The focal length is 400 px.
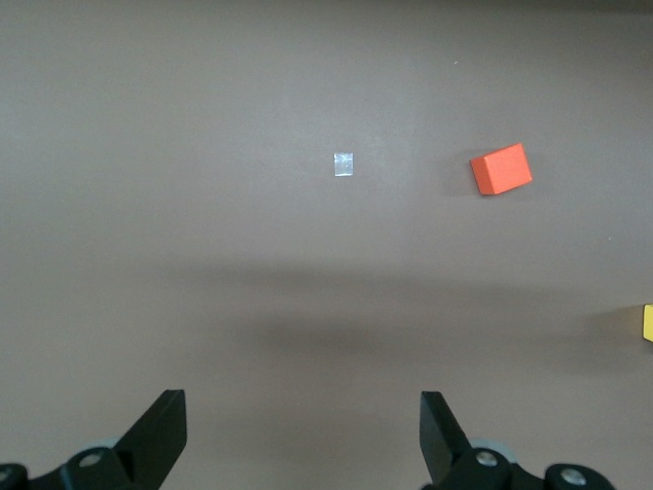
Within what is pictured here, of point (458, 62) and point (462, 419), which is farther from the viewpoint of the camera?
point (462, 419)

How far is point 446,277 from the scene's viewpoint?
0.548m

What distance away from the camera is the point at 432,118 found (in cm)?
52.1

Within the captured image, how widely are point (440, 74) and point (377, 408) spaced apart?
46.7 cm

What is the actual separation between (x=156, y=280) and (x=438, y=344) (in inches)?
15.92

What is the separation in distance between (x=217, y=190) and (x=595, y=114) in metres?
0.510

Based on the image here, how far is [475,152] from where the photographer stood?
52.6 centimetres

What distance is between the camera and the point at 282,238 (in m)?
0.543

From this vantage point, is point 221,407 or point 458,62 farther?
point 221,407

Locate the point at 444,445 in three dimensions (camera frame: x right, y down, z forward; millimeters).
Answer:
(35, 59, 116)

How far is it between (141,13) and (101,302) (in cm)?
38.5

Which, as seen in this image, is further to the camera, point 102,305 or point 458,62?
point 102,305

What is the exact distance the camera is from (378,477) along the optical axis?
23.17 inches

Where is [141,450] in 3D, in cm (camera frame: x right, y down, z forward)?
(-5.4, 6.0, 11.5)

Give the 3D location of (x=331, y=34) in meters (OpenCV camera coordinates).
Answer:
(0.007, -0.269, 0.509)

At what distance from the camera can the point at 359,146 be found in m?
0.526

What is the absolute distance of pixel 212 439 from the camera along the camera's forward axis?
58.3 cm

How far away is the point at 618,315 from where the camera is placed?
55.3 centimetres

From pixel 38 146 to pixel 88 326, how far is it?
0.829ft

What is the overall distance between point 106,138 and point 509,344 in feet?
2.034

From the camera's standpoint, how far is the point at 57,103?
20.52 inches
